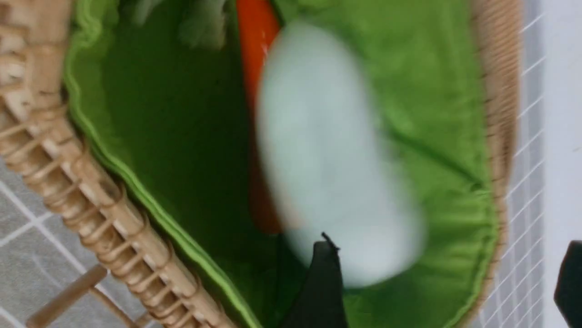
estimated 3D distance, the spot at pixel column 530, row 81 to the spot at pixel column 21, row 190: 50.1 centimeters.
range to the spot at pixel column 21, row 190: 20.1 centimeters.
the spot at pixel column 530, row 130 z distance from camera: 51.4 centimeters.
